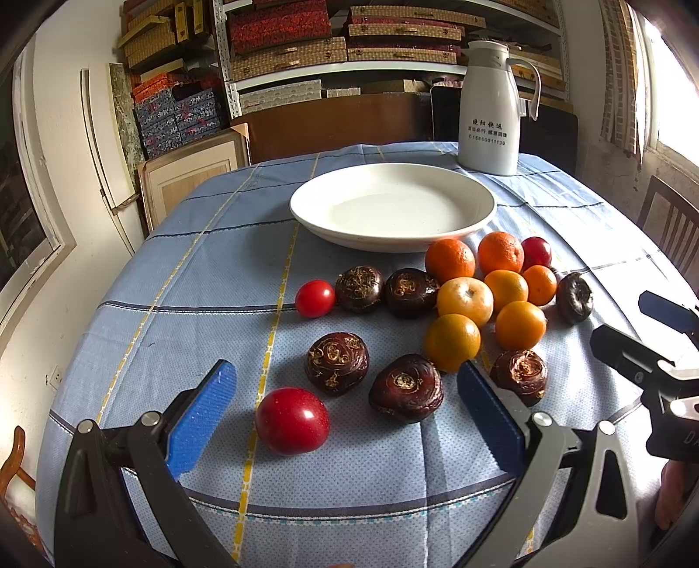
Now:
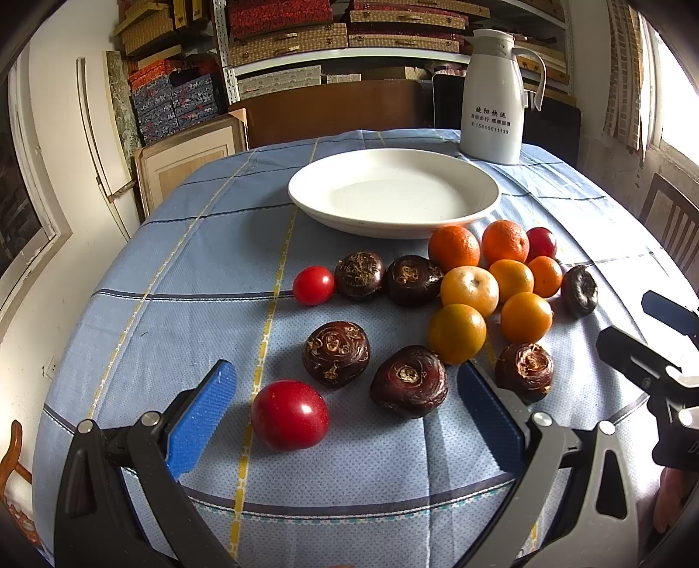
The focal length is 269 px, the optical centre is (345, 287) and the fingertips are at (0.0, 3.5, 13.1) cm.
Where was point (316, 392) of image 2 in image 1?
[317, 398]
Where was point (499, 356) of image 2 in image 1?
[494, 363]
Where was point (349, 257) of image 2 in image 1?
[349, 271]
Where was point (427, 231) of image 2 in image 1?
[424, 244]
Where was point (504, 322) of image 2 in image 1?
[499, 330]
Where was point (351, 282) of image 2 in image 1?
[351, 295]
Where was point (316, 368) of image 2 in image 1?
[318, 376]
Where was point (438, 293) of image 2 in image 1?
[435, 304]
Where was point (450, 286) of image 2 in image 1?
[446, 297]
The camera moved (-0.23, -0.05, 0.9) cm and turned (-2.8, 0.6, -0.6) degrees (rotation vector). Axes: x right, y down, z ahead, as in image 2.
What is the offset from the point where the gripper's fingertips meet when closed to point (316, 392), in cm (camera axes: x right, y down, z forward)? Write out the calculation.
Same point in image 1: (317, 398)
Lens distortion: small
Corrected for the turn = (317, 398) rotated by (2.8, -0.6, 0.6) degrees = (314, 383)
Shift in y = 383 - 392 = -9 px, too small to triangulate
Depth: about 13.0 cm
Right of the camera: about -1.5 cm
Down from the camera: about 5.4 cm
Offset = (right, down, depth) - fingertips = (-1.5, 5.4, 13.0) - (0.0, 3.5, 13.1) = (-1.5, 1.9, -0.1) cm
If I closed now, would that point be between the fingertips? no
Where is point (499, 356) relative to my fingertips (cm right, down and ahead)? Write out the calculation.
Same point in image 1: (494, 363)
Lens distortion: too large to triangulate
Depth: about 14.4 cm
Right of the camera: about 9.6 cm
Down from the camera: about 4.3 cm
Offset = (right, down, depth) - fingertips = (9.6, 4.3, 14.4) - (0.0, 3.5, 13.1) = (9.6, 0.8, 1.3) cm
If I closed now, would that point be between the fingertips? no
